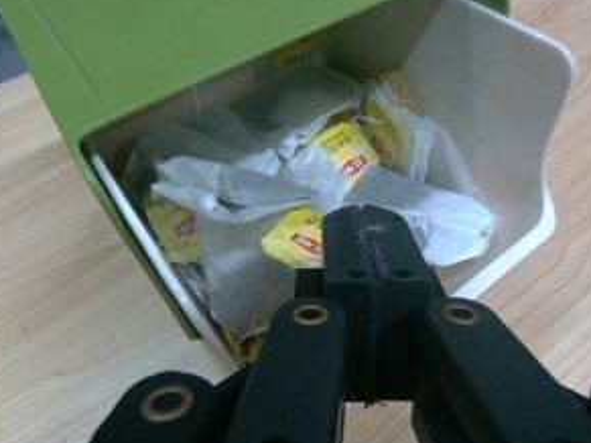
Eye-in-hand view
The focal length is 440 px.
In this image, the depth of the tea bag at pixel (295, 236) is roughly 17 centimetres.
The camera sees pixel (482, 366) at a depth of 6 centimetres.
Seen from the camera, pixel (74, 330) lies at a depth of 22 centimetres.
